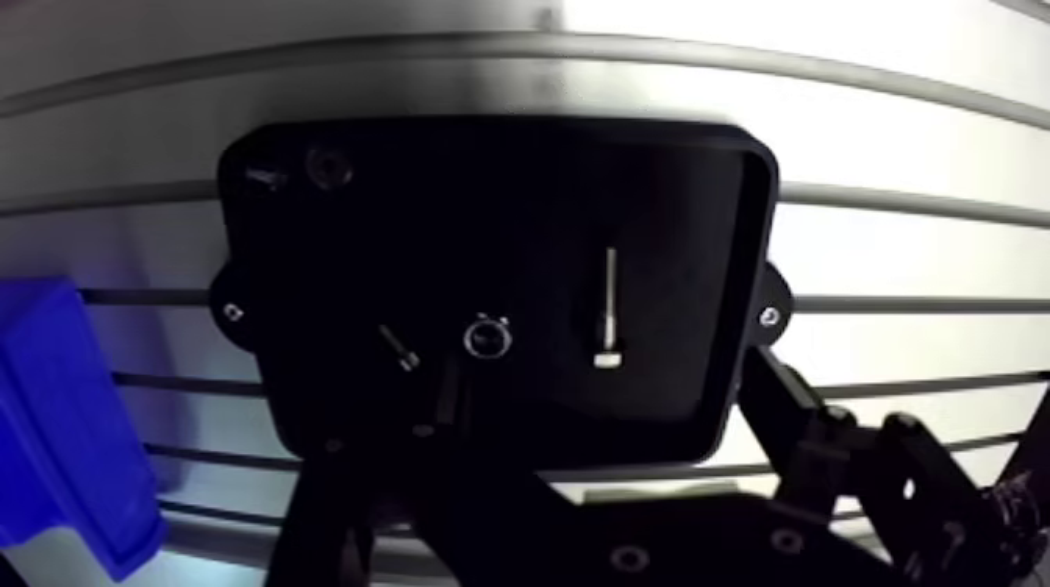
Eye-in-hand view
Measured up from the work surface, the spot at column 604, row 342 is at 0.6 inches.
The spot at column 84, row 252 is 0.0 inches above the work surface.
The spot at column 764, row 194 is 0.7 inches above the work surface.
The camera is 8.2 inches above the work surface.
